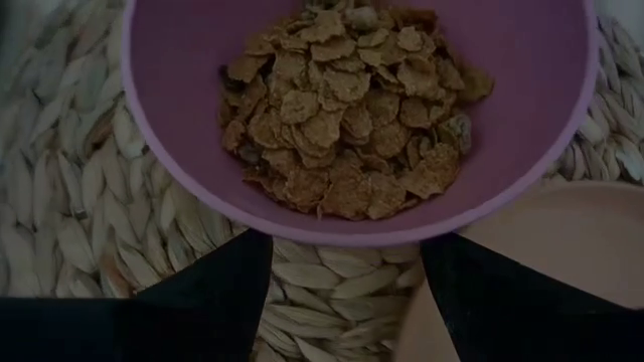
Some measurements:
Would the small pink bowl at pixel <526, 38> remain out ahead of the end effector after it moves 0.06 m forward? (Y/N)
N
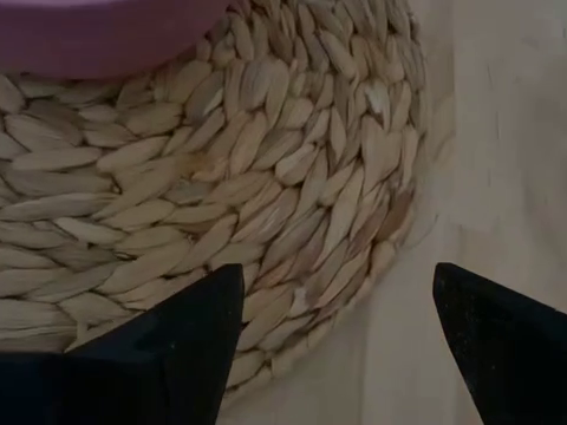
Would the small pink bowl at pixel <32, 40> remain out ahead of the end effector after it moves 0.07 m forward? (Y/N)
N
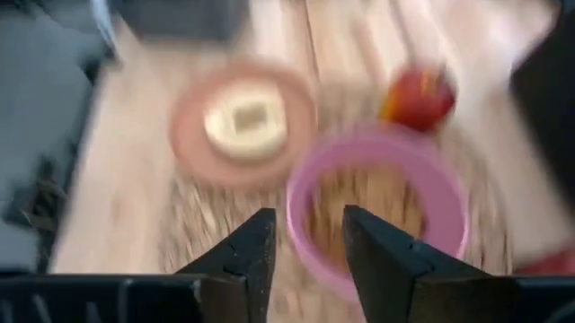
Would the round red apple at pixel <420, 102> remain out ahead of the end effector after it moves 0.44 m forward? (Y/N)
N
